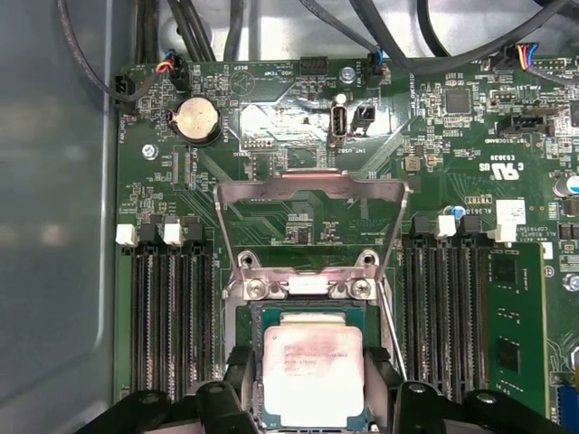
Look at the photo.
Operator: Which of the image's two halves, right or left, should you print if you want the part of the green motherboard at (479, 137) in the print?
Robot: right
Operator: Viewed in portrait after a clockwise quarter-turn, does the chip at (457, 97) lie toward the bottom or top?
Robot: bottom
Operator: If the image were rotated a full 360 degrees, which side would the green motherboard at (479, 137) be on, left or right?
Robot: right
